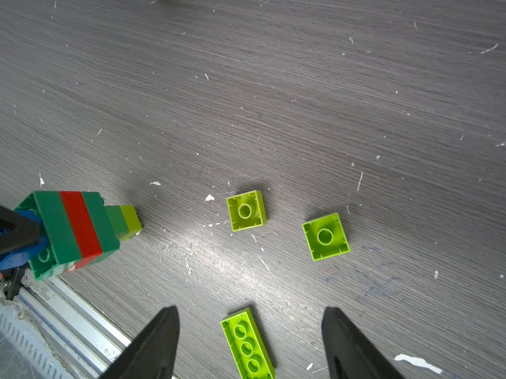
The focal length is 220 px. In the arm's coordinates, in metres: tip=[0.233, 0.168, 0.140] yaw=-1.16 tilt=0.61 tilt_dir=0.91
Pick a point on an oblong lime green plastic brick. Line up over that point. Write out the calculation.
Oblong lime green plastic brick: pixel (247, 347)
Where the gripper would land: (298, 255)
Gap right in the picture ≈ -0.052 m
Gap up in the picture ≈ -0.089 m
Picture right, in the arm's axes = (cos(yaw), sin(yaw)) = (cos(-1.16), sin(-1.16)) = (0.399, -0.917)
Picture up, in the arm's axes = (-sin(yaw), cos(yaw)) = (0.917, 0.399)
Move = gap right × picture right + gap up × picture up = -0.052 × (0.399, -0.917) + (-0.089) × (0.917, 0.399) = (-0.102, 0.012) m
Goal = tip + move = (0.233, 0.168) + (-0.102, 0.012) = (0.131, 0.180) m
Distance to move = √((-0.102)² + 0.012²) = 0.103 m
Lined up before the move (within 0.02 m)? 0.103 ≥ 0.02, so no
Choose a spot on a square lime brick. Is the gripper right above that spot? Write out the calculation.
Square lime brick: pixel (324, 234)
Where the gripper would land: (298, 255)
Gap right in the picture ≈ 0.025 m
Gap up in the picture ≈ 0.022 m
Picture right, in the arm's axes = (cos(yaw), sin(yaw)) = (cos(-1.16), sin(-1.16)) = (0.399, -0.917)
Picture up, in the arm's axes = (-sin(yaw), cos(yaw)) = (0.917, 0.399)
Move = gap right × picture right + gap up × picture up = 0.025 × (0.399, -0.917) + 0.022 × (0.917, 0.399) = (0.030, -0.014) m
Goal = tip + move = (0.233, 0.168) + (0.030, -0.014) = (0.263, 0.154) m
Distance to move = √(0.030² + (-0.014)²) = 0.033 m
Lined up (within 0.02 m)? 0.033 ≥ 0.02, so no
